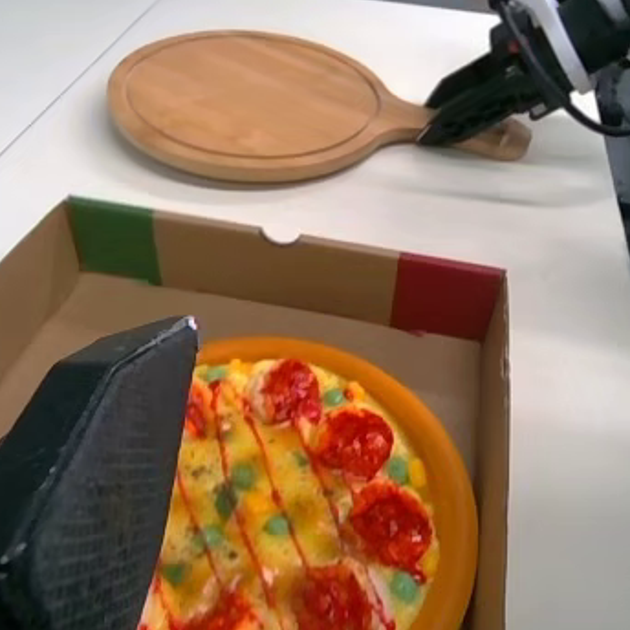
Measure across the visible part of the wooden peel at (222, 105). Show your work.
Physical size ≈ 21.4 cm
Edge pixels: (109, 98), (427, 118)
Size in the image = sqrt((427 - 109)^2 + (118 - 98)^2) = 319 px
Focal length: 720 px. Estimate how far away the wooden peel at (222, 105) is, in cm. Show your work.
Distance from the camera = focal length * physical size / size in the image = 720 * 21.4 / 319 = 48.3 cm
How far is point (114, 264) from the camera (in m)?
0.365
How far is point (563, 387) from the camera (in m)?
0.354
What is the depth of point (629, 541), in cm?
29.7
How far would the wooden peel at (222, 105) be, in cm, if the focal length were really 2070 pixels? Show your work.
Distance from the camera = focal length * physical size / size in the image = 2070 * 21.4 / 319 = 138.9 cm
